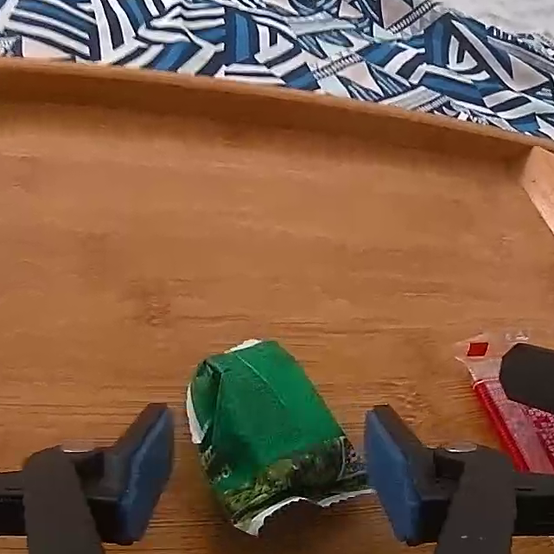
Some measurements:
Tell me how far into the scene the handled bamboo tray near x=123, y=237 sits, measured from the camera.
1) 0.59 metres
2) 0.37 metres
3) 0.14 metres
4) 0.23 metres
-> 4)
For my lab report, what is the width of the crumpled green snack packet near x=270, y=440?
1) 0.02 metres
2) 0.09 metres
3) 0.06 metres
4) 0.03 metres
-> 4)
